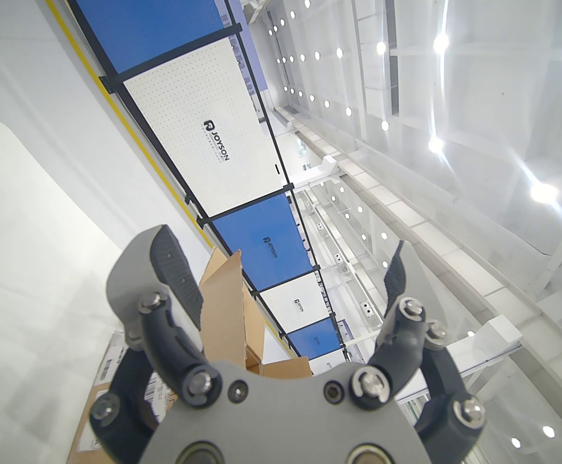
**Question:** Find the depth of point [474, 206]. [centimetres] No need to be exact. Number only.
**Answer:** 540

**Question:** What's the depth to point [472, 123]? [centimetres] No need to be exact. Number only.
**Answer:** 473

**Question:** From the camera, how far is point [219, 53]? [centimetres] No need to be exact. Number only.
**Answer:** 184

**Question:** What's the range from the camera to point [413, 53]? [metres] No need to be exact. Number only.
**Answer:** 5.28

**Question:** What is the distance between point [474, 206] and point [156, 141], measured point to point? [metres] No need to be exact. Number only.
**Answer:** 6.86

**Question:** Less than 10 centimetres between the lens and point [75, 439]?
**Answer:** no

